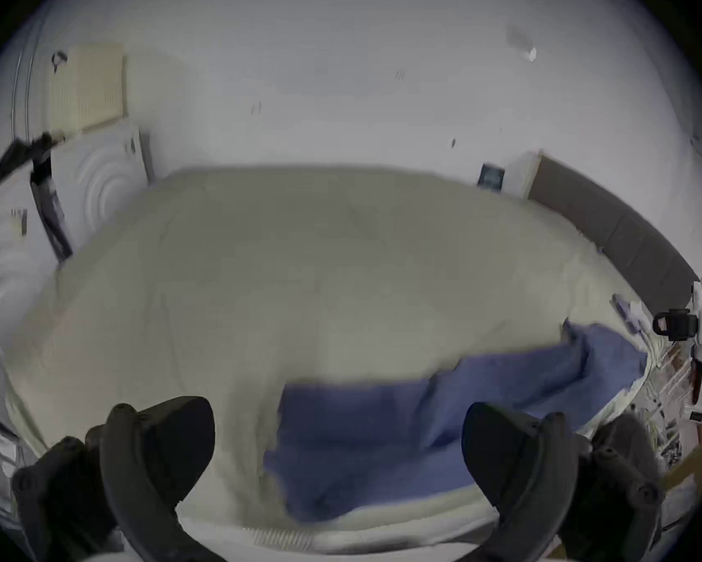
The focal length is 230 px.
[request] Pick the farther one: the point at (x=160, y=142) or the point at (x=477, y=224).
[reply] the point at (x=160, y=142)
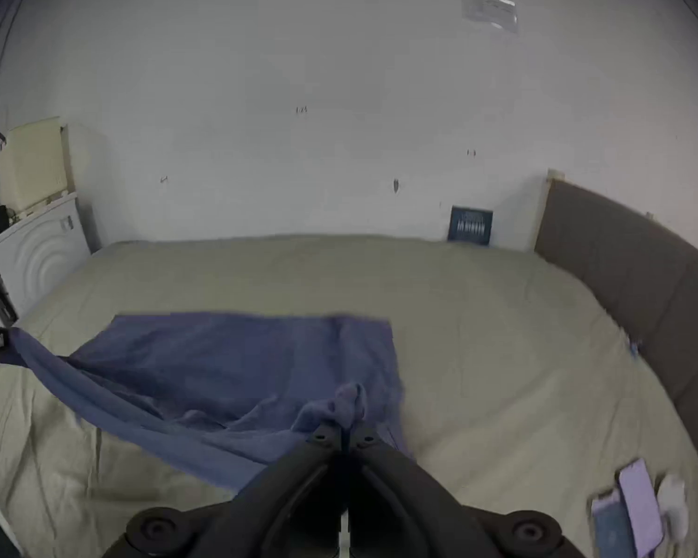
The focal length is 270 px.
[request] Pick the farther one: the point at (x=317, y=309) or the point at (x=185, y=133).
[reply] the point at (x=185, y=133)
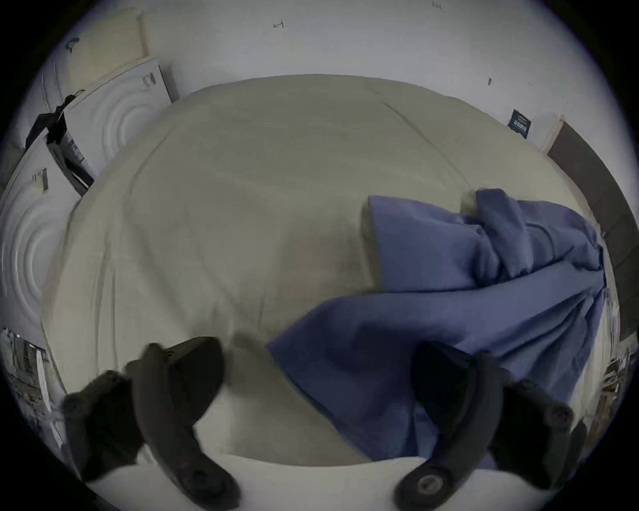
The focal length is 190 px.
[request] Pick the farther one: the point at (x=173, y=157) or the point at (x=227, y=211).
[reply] the point at (x=173, y=157)
